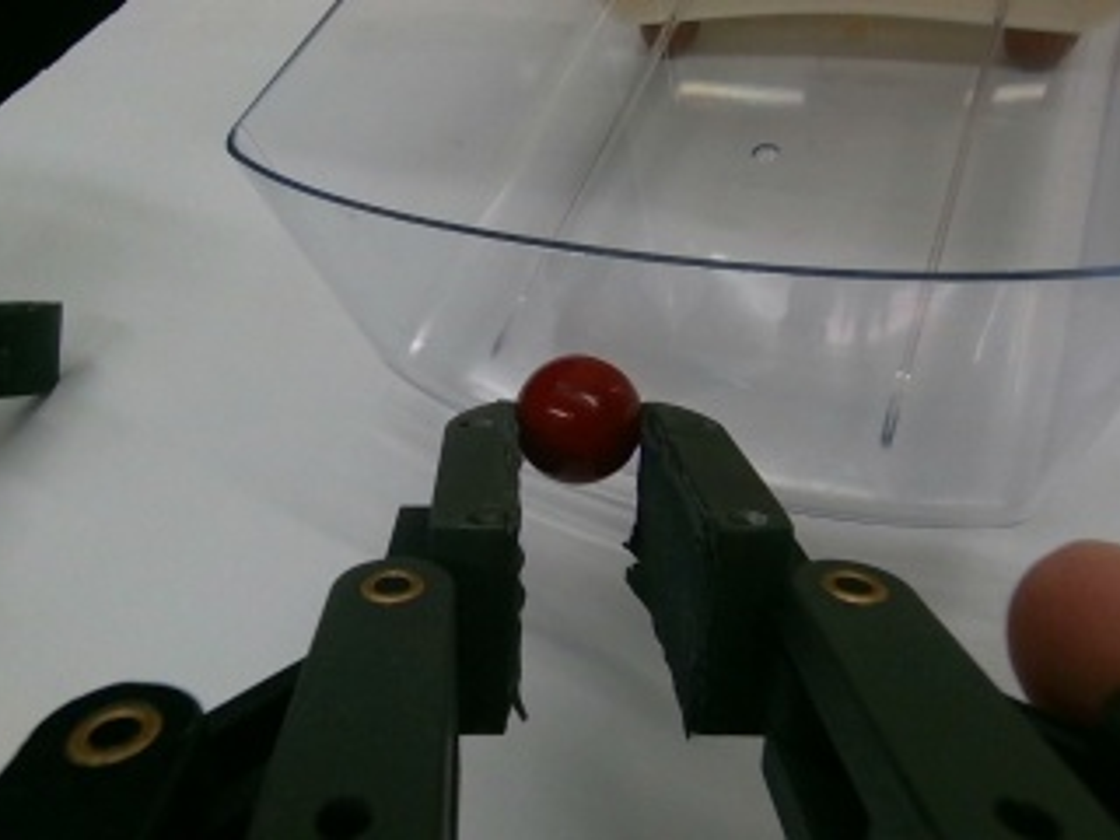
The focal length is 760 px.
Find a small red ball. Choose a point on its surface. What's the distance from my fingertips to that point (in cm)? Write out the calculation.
Where the fingertips would meet: pixel (576, 463), depth ≈ 11.2 cm
Small red ball: pixel (579, 418), depth ≈ 9.3 cm
Forward = object depth - fingertip depth = 9.3 - 11.2 = -1.9 cm
Right of the fingertips ≈ -0.1 cm
Down from the fingertips ≈ -0.7 cm
Distance = √(forward² + right² + down²) = √((-1.9)² + (-0.1)² + (-0.7)²) = 2.0 cm
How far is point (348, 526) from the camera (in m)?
0.159
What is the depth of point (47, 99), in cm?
31.9
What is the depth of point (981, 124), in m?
0.179
